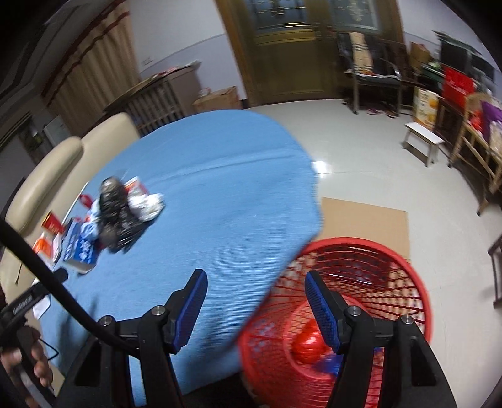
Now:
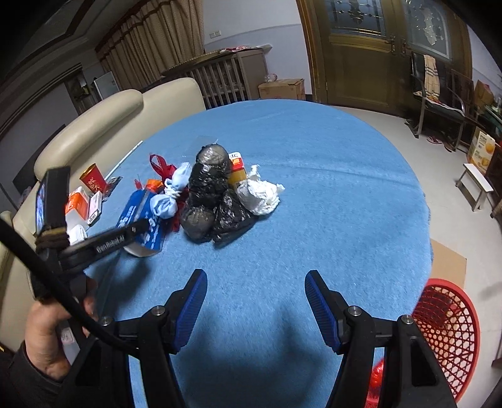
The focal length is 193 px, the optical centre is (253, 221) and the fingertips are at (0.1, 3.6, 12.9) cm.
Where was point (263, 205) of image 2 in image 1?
[146, 212]
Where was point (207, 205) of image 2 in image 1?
[111, 223]
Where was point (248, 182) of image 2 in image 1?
[130, 198]
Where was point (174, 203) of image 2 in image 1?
[97, 226]
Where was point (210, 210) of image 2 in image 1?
[113, 226]
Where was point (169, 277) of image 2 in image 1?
[98, 281]
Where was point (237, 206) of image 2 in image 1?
[130, 218]
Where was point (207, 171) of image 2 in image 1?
[106, 198]
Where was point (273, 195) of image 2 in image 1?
[156, 202]
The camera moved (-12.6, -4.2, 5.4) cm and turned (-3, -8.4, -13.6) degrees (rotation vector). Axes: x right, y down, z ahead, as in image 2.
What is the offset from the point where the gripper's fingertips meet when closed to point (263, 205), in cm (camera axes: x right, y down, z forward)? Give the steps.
In image 1: (146, 212)
Lens distortion: too large to triangulate
Depth by eye ≈ 22.5 cm
Right of the camera = (x − centre x) × depth / focal length = (263 − 253) × 22.5 / 193 = 1.2 cm
Down from the camera = (y − centre y) × depth / focal length = (205 − 221) × 22.5 / 193 = -1.9 cm
Offset = (right, down, depth) − fingertips = (1.2, -1.9, 22.5) − (0.1, 3.6, 12.9) = (1.1, -5.5, 9.6) cm
Would closing now pinch that exact spot? no
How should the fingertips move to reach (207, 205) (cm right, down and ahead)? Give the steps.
In image 1: (111, 223)
Lens distortion: too large to triangulate
Depth by eye ≈ 21.8 cm
Right of the camera ≈ -5.4 cm
Down from the camera ≈ -1.8 cm
Offset = (right, down, depth) − fingertips = (-5.4, -1.8, 21.8) − (0.1, 3.6, 12.9) = (-5.5, -5.4, 8.9) cm
Would closing now pinch that exact spot? no
